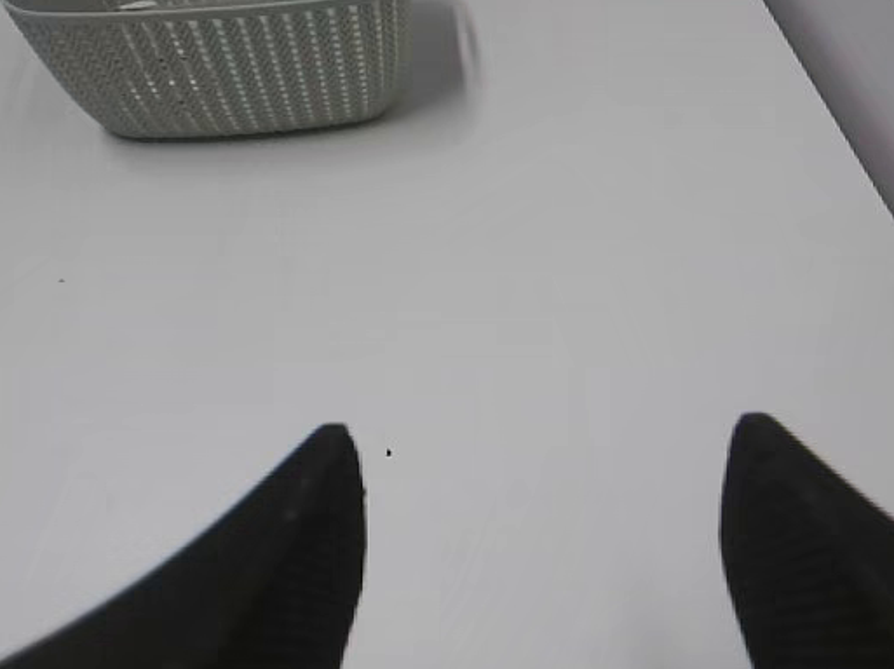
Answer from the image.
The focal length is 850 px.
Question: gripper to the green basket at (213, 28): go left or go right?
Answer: Left.

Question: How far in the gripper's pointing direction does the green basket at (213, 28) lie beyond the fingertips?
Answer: Approx. 34.5 cm.

